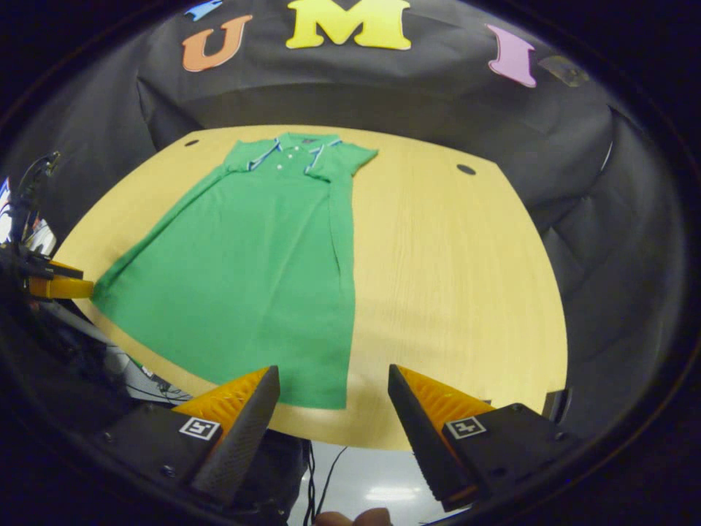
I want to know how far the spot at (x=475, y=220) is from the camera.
36.4cm.

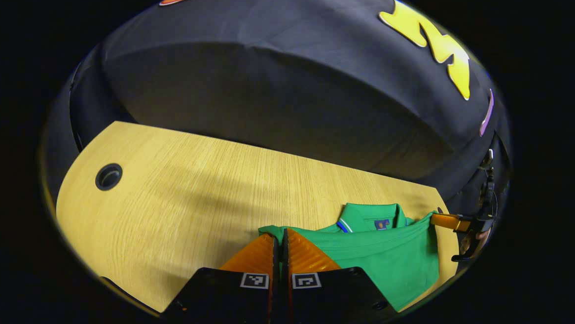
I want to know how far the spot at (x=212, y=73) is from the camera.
15.4cm.

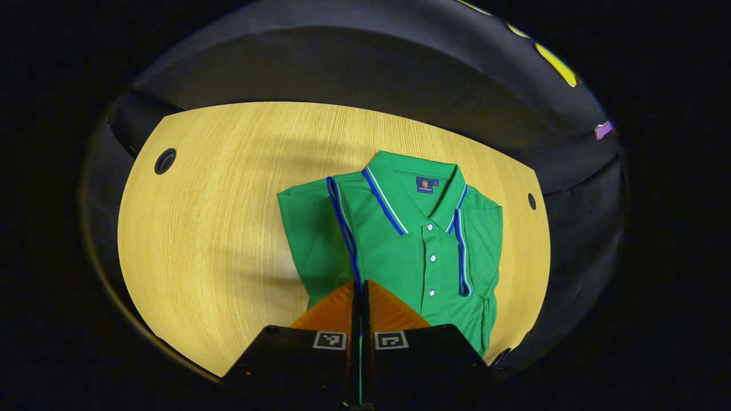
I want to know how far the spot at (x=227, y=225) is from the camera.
16.6cm.

